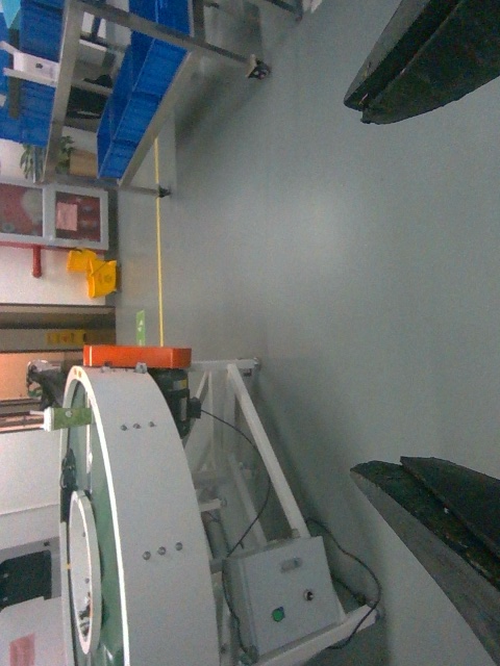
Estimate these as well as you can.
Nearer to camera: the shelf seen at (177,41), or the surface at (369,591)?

Looking at the shelf seen at (177,41) and the surface at (369,591), what sits nearer the lens is the surface at (369,591).

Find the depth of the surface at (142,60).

The camera sees the surface at (142,60) at a depth of 2.24 metres.

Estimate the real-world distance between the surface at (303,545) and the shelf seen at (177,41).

A string stretched from the surface at (303,545) to the shelf seen at (177,41) would measure 2.07 metres.

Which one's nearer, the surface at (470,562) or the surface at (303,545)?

Between the surface at (470,562) and the surface at (303,545), the one that comes first in depth is the surface at (470,562).

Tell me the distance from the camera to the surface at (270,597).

The surface at (270,597) has a depth from the camera of 1.27 metres.

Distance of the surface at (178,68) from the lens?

The surface at (178,68) sits 2.02 metres from the camera.

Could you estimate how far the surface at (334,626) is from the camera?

The depth of the surface at (334,626) is 1.32 metres.

